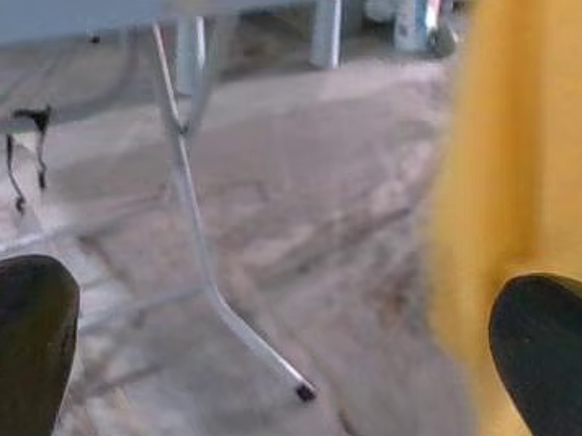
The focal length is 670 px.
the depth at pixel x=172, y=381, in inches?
40.2 in
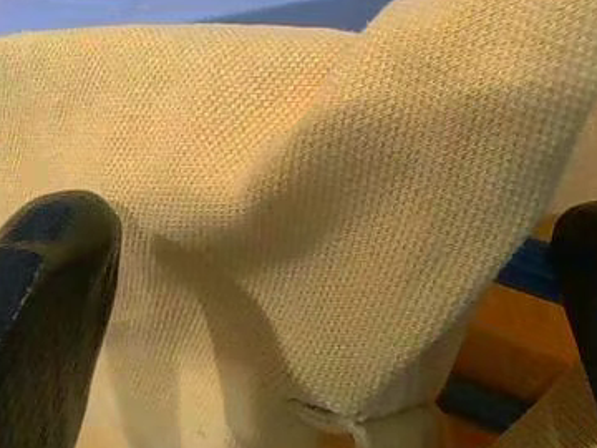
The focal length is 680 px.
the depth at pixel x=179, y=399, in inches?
4.9 in
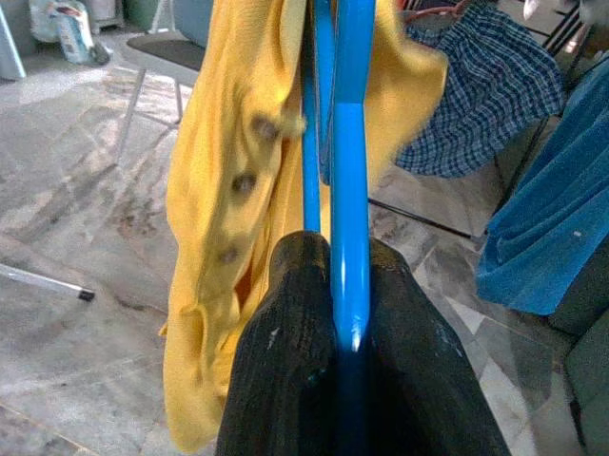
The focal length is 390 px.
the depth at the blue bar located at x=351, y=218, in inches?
2.8 in
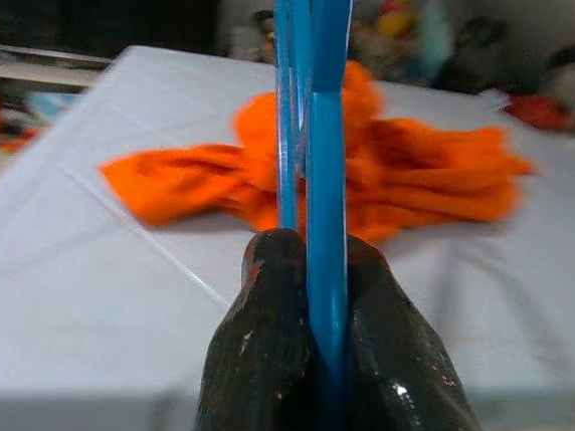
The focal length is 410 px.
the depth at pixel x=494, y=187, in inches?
16.6 in
